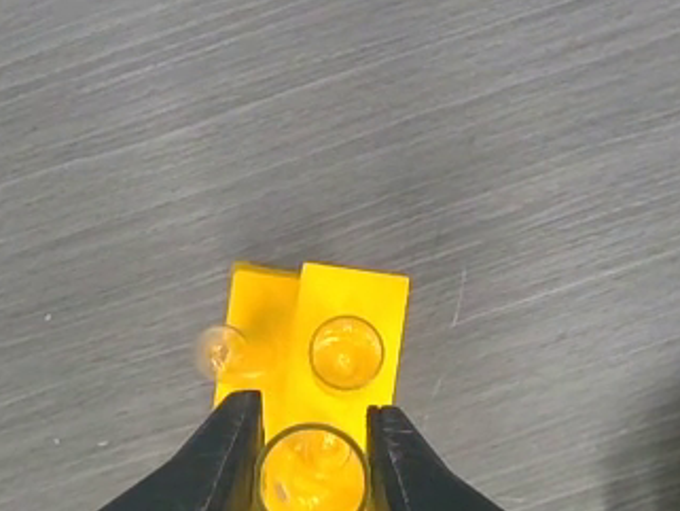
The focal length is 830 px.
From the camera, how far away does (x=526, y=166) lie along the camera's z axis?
0.39m

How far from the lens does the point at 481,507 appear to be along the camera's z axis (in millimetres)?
94

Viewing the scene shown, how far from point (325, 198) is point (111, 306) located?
11.2cm

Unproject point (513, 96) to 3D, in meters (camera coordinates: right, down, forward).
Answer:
(0.081, -0.074, 0.396)

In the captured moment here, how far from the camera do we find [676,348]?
381mm

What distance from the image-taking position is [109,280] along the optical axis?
386mm

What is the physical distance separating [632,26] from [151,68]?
0.23 m

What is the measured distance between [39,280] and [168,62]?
0.392 ft

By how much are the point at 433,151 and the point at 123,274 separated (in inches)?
6.11

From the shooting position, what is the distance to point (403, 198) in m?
0.39

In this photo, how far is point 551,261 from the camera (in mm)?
387

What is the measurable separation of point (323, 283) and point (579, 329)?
0.15m

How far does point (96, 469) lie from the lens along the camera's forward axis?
376mm

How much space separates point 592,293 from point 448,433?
0.09 meters

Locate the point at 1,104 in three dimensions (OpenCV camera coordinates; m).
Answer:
(-0.161, -0.071, 0.397)

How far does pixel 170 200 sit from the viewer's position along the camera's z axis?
39.1 centimetres

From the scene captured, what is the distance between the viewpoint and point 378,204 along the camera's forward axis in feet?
1.28

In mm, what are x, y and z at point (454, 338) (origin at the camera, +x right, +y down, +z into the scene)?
(53, 38, 382)
